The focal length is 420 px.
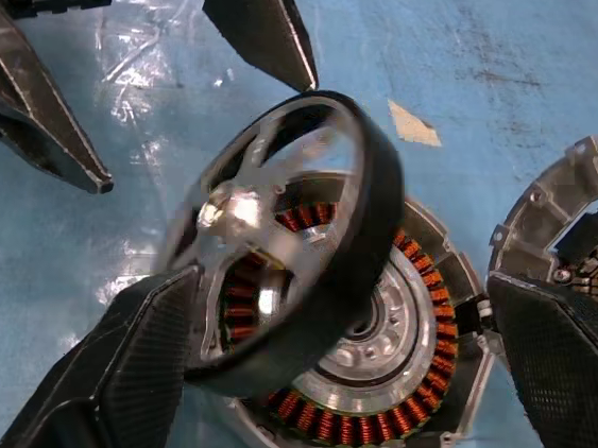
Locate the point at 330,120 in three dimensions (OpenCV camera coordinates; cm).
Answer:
(0.9, -2.8, 11.3)

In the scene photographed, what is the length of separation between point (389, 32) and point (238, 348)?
0.227 meters

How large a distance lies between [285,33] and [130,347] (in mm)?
104

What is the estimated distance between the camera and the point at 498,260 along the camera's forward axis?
0.137 m

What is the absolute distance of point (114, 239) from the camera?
147 mm

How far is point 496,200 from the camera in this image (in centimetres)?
21.1

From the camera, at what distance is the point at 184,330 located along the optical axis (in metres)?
0.088

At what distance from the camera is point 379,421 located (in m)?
0.117

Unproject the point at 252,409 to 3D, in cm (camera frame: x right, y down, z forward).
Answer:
(-1.3, 5.0, 11.1)

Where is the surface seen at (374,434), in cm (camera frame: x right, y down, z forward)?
(2.1, 5.9, 11.5)

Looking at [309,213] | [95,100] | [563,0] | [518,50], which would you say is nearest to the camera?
[309,213]

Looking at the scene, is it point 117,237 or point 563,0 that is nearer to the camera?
point 117,237

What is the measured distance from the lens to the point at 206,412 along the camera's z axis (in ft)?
0.424

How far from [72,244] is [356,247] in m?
0.107

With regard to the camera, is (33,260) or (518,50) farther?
(518,50)

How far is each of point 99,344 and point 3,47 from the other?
0.207 feet

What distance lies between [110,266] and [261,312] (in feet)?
0.194

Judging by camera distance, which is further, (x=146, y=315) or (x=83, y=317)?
(x=83, y=317)

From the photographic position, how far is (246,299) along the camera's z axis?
0.397 feet

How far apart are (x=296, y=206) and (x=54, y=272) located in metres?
0.083

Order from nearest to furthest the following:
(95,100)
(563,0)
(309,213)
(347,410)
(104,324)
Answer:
(104,324) → (347,410) → (309,213) → (95,100) → (563,0)

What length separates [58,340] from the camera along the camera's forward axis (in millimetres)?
127

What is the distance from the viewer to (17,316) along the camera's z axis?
0.127 m
